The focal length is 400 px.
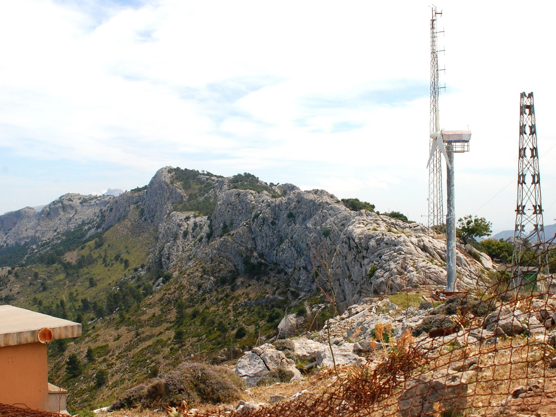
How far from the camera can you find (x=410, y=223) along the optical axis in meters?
38.7

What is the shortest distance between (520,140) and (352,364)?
24.1 m

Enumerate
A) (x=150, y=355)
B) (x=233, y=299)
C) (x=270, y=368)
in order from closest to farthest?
(x=270, y=368)
(x=150, y=355)
(x=233, y=299)

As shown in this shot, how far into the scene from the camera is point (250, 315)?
151ft

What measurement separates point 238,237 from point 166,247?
23.2 meters

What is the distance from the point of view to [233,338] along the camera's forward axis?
40.0 meters

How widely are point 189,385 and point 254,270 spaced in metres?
47.0

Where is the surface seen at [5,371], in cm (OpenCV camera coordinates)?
(-408, 244, 603)

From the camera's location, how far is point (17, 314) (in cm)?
736

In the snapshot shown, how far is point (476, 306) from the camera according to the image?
3969mm

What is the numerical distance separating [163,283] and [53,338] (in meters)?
60.2

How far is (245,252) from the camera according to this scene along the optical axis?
59.1m

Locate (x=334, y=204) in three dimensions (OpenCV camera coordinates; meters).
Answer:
(6.64, -0.45, 46.68)

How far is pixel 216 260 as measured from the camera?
59954 millimetres

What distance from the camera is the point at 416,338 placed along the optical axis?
8452 mm

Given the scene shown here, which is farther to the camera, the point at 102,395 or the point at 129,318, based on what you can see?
the point at 129,318

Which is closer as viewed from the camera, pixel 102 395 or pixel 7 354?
pixel 7 354

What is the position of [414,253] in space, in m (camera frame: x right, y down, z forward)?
(8.52, 2.80, 24.57)

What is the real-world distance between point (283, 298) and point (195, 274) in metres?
17.8

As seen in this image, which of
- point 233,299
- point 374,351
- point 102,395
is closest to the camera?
point 374,351

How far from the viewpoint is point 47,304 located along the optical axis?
75046 millimetres

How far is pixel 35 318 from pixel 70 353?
50.7m

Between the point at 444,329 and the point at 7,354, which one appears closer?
the point at 444,329
